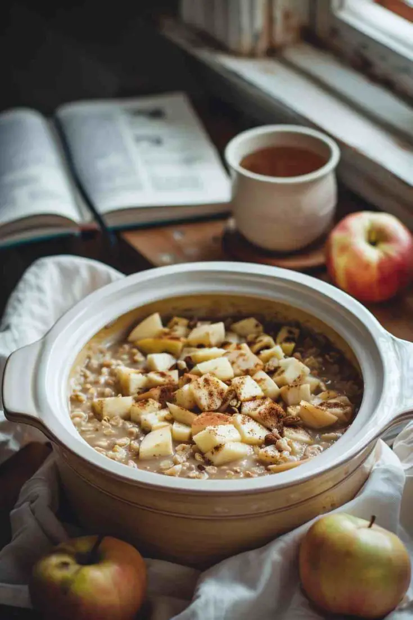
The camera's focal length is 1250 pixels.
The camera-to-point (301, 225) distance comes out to 94.1 centimetres.
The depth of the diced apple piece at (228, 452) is 76.3 centimetres.
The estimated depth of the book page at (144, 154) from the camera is 109.9 centimetres.
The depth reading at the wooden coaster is 96.1 centimetres.
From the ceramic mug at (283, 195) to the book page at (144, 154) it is 21.5 centimetres.
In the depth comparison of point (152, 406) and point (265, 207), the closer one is point (152, 406).
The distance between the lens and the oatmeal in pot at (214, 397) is 80.3 centimetres.
